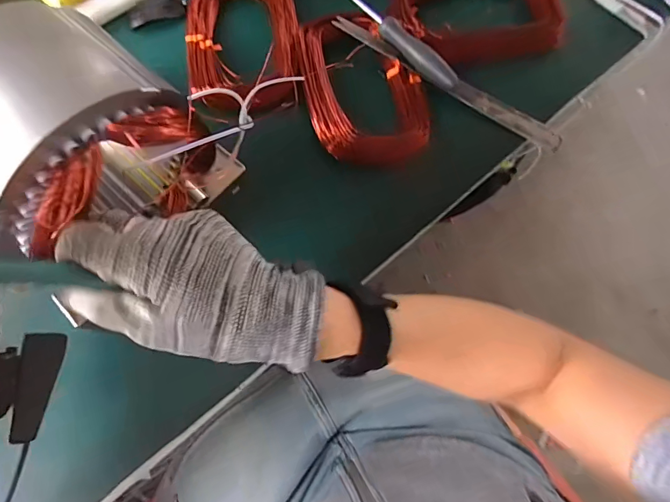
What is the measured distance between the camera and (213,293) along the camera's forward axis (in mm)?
212

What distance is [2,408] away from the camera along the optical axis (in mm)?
269

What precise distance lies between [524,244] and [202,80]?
3.362 ft

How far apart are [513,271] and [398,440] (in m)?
0.906

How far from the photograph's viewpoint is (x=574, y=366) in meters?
0.310

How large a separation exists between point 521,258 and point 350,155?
3.144 ft

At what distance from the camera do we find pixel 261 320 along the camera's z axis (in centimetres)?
22.4

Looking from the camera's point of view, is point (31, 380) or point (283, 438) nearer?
point (31, 380)

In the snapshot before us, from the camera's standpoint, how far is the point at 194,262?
20.9 centimetres

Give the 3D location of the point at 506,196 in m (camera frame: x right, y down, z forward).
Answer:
(0.425, -0.147, 1.157)

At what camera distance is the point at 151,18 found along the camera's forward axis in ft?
1.430

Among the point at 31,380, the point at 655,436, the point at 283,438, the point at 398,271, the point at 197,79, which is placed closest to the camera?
the point at 655,436

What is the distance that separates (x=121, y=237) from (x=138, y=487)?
3.081 ft

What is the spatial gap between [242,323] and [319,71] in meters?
0.294

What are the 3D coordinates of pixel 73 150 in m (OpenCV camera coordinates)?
(-0.141, -0.054, 0.207)

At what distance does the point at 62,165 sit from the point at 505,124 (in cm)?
40.0

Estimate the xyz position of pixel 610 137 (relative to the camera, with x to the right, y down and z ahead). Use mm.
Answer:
(693, -303, 1188)

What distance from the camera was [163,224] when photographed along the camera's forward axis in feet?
0.701

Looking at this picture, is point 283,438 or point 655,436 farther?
point 283,438

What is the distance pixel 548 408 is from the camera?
0.316 metres

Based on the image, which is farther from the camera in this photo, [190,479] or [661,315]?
[661,315]

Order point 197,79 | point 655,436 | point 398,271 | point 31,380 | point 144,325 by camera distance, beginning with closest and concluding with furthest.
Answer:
point 144,325 → point 655,436 → point 31,380 → point 197,79 → point 398,271

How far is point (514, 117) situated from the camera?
1.447 ft
